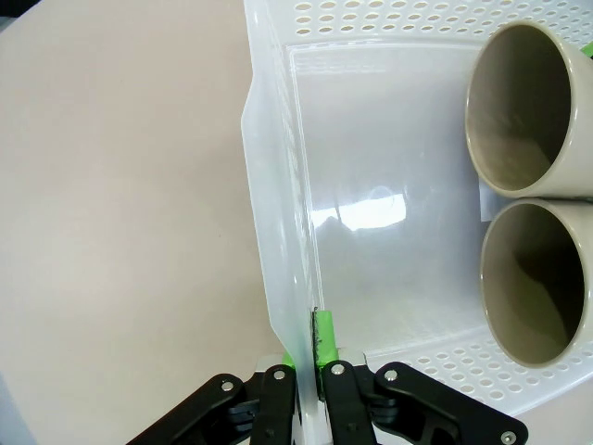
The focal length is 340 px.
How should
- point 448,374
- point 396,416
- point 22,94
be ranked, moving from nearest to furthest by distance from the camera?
point 396,416 → point 448,374 → point 22,94

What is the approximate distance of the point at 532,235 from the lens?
16.4 cm

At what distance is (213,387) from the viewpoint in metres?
0.097

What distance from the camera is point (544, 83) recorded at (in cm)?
13.6

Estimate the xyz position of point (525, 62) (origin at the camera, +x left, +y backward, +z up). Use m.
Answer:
(-0.121, -0.132, 0.087)

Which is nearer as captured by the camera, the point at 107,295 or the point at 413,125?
the point at 413,125

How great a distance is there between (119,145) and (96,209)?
0.182 feet

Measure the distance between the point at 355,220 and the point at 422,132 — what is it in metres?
0.069

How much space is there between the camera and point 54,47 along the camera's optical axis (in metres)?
0.215

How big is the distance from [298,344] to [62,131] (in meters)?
0.259

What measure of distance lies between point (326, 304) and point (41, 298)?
0.276m

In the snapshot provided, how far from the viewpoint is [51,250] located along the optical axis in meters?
0.248

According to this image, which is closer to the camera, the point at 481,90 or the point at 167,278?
the point at 481,90

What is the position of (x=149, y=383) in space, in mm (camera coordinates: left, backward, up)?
(130, -257, -138)

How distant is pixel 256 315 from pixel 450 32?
0.747 feet

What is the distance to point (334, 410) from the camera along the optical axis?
0.281ft

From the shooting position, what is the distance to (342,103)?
18.9 centimetres

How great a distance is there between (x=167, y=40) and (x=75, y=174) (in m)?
0.130

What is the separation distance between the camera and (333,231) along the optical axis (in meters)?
0.203

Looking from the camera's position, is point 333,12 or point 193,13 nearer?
point 333,12

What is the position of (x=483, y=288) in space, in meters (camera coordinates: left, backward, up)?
(-0.109, -0.173, -0.036)

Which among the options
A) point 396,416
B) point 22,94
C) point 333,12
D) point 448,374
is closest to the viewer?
point 396,416

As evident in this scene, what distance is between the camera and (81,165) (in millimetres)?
230
